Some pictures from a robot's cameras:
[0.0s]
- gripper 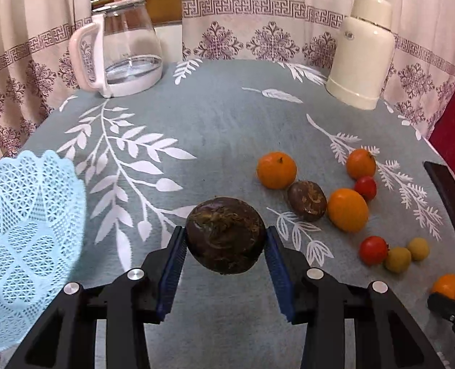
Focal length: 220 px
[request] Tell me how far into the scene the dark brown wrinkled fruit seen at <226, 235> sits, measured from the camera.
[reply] ~10.5 cm
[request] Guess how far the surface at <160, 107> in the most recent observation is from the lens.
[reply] ~33.4 cm
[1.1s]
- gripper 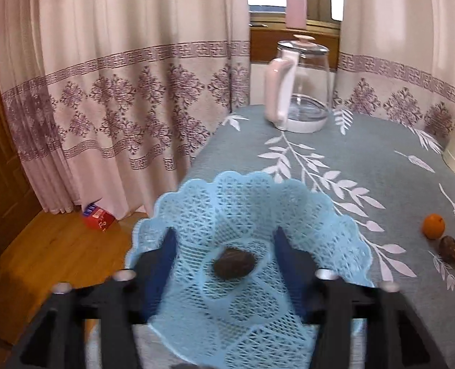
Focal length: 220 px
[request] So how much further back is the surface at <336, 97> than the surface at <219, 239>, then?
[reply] ~31.0 cm
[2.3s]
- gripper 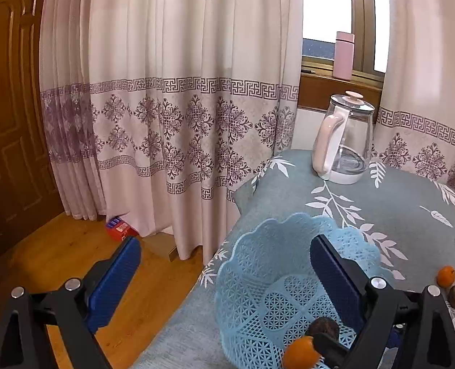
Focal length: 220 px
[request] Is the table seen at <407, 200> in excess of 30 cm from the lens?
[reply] yes
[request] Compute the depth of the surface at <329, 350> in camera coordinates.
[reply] ~11.6 cm
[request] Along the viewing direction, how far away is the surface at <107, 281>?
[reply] ~7.5 cm
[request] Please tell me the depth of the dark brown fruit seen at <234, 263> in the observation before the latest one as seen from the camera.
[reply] ~20.2 cm
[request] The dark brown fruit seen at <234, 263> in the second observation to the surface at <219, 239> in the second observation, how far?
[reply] ~4.6 cm
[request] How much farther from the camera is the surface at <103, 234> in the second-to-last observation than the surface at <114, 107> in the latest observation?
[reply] 18.3 cm
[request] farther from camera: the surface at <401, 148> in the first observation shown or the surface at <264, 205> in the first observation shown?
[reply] the surface at <401, 148> in the first observation shown
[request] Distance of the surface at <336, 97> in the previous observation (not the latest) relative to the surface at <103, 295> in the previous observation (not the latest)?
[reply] ~67.4 cm
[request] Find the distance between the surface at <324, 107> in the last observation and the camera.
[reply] ~63.5 cm
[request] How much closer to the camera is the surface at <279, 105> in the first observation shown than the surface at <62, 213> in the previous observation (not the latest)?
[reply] 89.2 cm
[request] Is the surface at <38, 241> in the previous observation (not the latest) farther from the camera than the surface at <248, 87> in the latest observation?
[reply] yes
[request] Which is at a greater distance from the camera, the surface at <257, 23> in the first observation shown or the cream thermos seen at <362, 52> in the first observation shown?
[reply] the surface at <257, 23> in the first observation shown
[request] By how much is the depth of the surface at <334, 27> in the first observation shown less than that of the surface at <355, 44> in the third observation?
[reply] 12.1 cm
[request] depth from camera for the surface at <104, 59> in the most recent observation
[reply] ~80.2 cm
